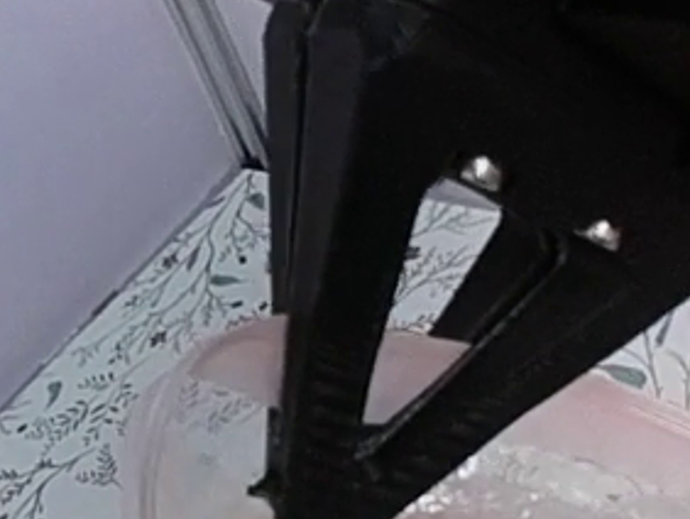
Where along the depth axis is the surface at (671,319), counting from the camera?
=> 19.5 inches
Check whether the distance from the camera to the surface at (331,483) is below 2 inches.
=> no
I'd like the distance from the camera to the surface at (422,123).
=> 3.7 inches
Give me the range from the camera to the surface at (632,187).
=> 4.1 inches
Depth reading at the surface at (297,226)?
=> 4.3 inches
Give the depth of the surface at (429,79) relative to the camera.
=> 3.5 inches
